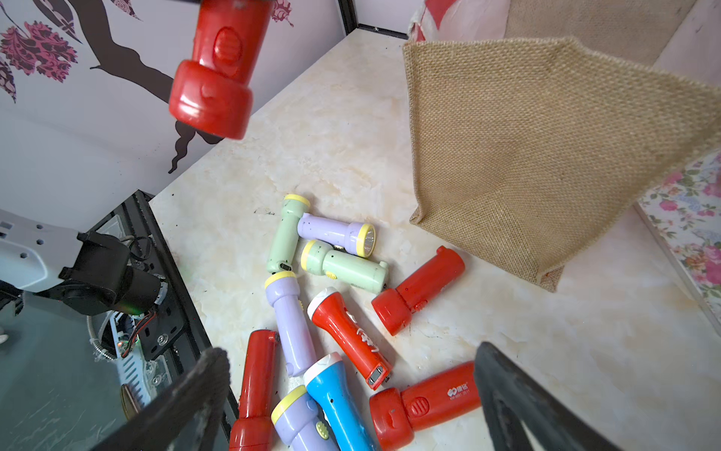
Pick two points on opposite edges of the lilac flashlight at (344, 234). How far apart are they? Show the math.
Physical size: about 12.4 cm
Edge pixels: (298, 223), (375, 242)
Size in pixels = sqrt((375 - 298)^2 + (242 - 223)^2) = 79 px
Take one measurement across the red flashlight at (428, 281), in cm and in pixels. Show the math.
Physical size: about 12.0 cm
Edge pixels: (380, 319), (460, 257)
Size in pixels = sqrt((460 - 380)^2 + (319 - 257)^2) = 101 px
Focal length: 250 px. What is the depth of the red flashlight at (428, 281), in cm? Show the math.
Depth = focal length * physical size / size in pixels = 250 * 12.0 / 101 = 29.7 cm
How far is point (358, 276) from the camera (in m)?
0.332
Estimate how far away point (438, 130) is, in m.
0.234
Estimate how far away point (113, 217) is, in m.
0.585
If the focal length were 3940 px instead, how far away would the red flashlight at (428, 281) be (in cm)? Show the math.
Depth = focal length * physical size / size in pixels = 3940 * 12.0 / 101 = 468.1 cm
